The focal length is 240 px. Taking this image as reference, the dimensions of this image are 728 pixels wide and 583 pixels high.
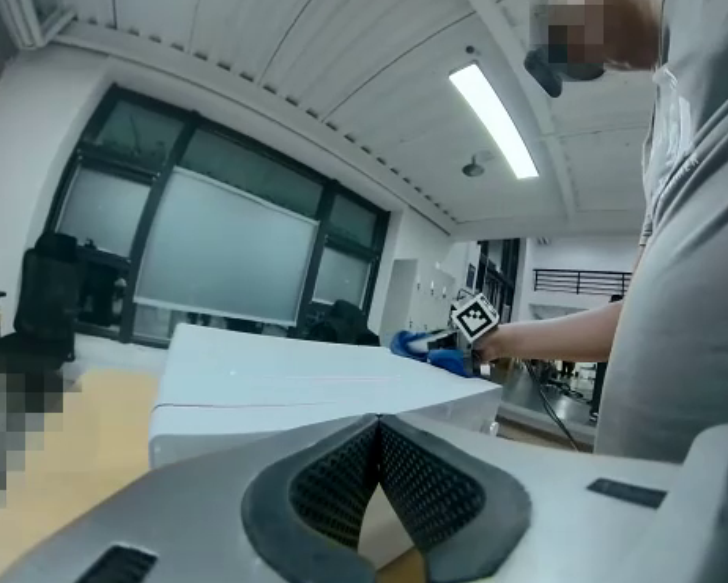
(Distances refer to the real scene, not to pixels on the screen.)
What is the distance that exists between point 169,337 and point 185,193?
4.438 ft

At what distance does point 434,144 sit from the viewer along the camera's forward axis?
215.5cm

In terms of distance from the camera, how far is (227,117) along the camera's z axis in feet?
5.93

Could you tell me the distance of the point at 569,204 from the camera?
6.657ft

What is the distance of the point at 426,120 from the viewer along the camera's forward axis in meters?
1.87

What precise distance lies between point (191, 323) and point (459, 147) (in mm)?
3139

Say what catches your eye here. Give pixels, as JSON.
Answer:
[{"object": "microwave", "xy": [295, 385]}]

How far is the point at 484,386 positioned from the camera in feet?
1.09

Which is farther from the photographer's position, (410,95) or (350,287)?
(350,287)

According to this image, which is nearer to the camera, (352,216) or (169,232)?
(169,232)

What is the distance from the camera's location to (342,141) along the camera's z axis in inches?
92.05

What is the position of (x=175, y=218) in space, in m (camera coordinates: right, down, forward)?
(-1.712, -0.669, 1.816)

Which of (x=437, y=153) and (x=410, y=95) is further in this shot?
(x=437, y=153)

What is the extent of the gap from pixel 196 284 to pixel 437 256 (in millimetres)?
3192

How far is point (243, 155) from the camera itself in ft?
7.11

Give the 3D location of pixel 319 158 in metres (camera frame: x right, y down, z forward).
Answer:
(-0.490, -1.433, 2.362)

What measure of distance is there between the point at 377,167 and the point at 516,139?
1640 mm

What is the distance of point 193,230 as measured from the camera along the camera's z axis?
1930 millimetres
